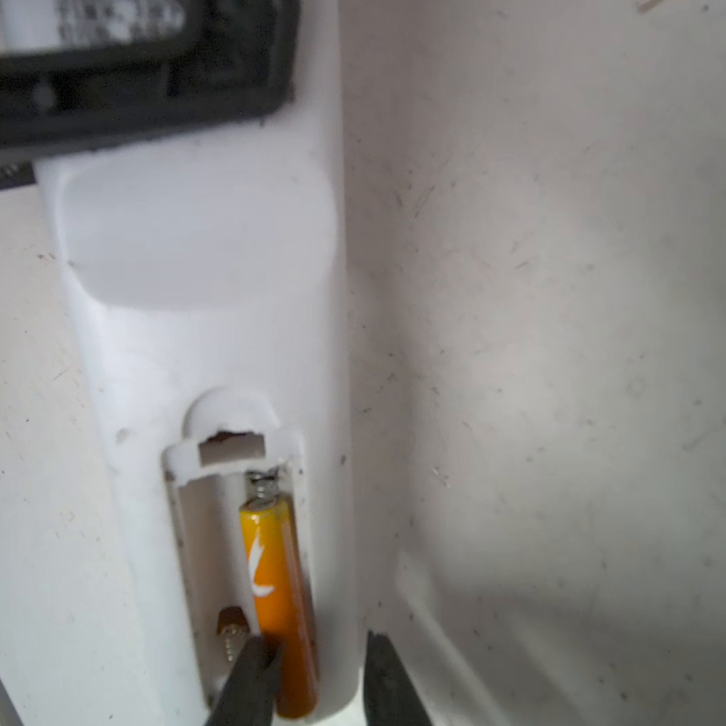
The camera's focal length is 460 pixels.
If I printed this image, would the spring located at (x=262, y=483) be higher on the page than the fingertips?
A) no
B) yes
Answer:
B
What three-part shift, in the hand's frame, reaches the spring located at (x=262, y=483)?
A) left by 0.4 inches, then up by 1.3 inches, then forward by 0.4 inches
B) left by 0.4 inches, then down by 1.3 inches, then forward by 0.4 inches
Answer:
A
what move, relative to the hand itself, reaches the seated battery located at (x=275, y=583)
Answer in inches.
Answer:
Left by 0.3 inches, then up by 0.8 inches, then forward by 0.0 inches.
